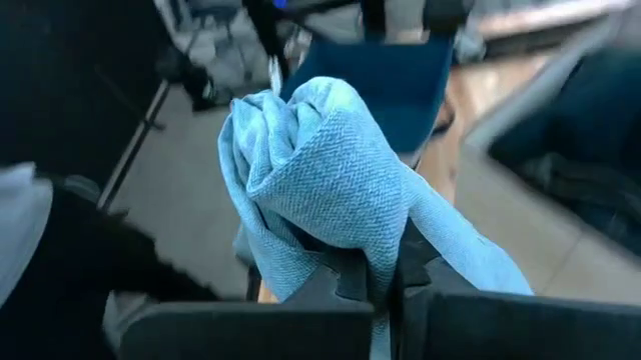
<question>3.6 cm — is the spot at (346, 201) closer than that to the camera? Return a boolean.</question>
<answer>False</answer>
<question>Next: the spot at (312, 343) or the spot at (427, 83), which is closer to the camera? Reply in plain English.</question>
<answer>It looks like the spot at (312, 343) is nearer.</answer>
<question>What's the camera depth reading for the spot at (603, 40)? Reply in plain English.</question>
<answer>It's 39.9 cm away.</answer>
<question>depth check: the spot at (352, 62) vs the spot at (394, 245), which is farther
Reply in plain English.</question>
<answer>The spot at (352, 62).</answer>
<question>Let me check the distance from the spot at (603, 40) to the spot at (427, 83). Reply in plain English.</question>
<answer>Around 26.7 cm, point to point.</answer>
